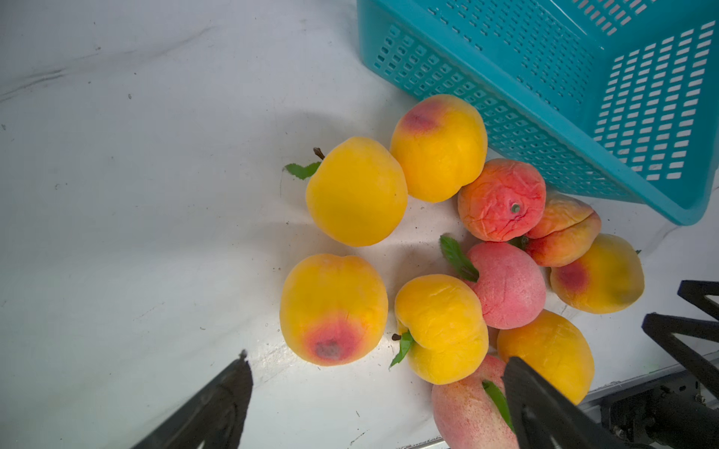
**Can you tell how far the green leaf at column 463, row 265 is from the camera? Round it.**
24 cm from the camera.

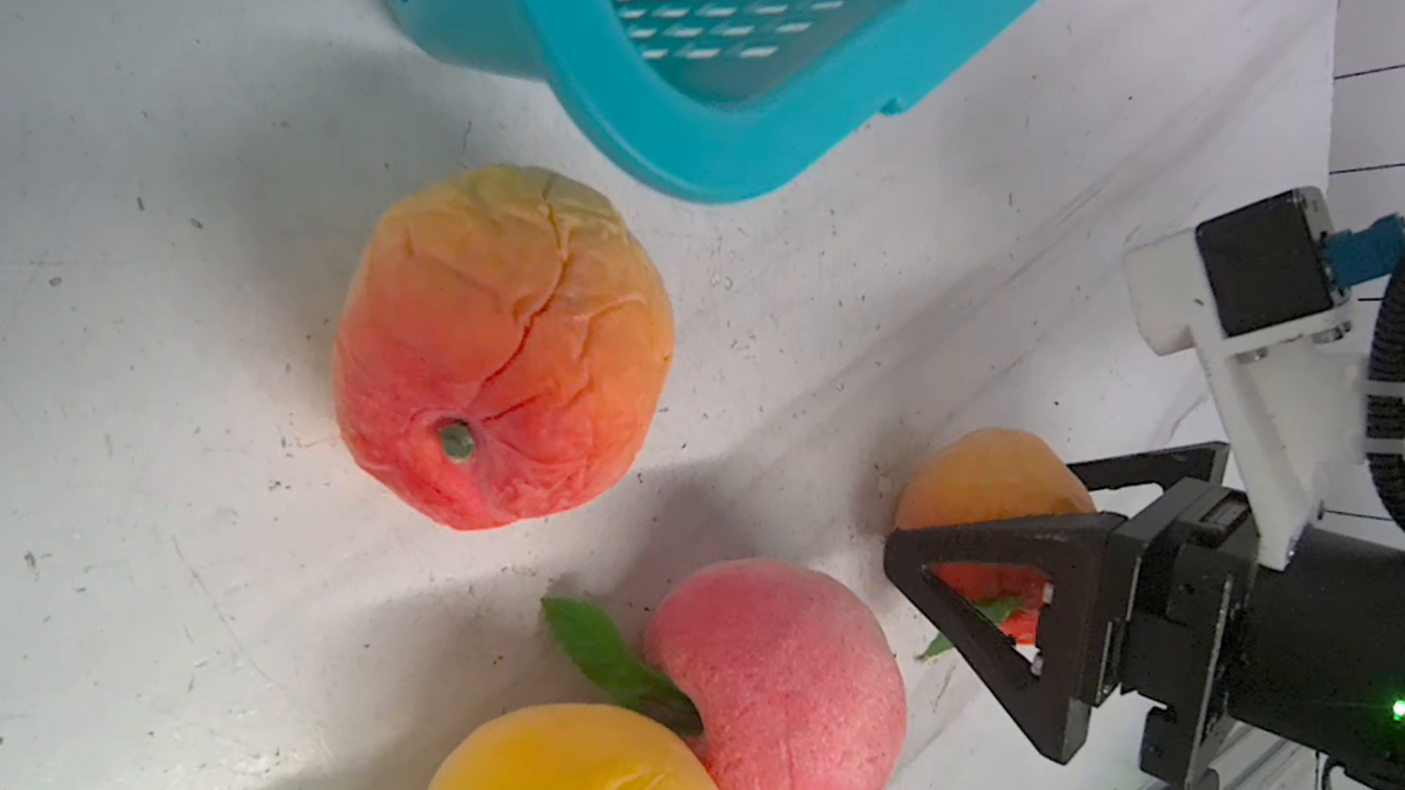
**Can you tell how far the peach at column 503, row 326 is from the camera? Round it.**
16 cm from the camera.

